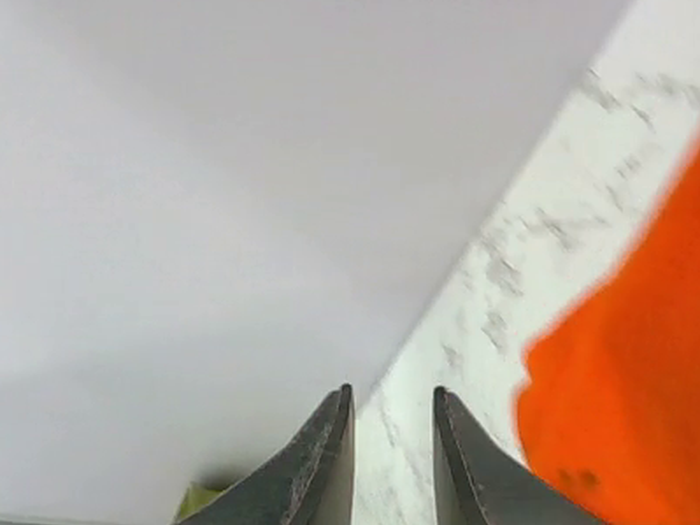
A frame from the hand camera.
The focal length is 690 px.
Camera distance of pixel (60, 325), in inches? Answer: 27.6 in
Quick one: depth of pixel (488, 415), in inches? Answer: 20.8 in
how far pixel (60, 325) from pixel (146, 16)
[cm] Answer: 35.7 cm
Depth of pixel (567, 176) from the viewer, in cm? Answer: 49.9 cm
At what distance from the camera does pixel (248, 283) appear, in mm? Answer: 667 mm
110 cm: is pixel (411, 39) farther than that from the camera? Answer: Nope
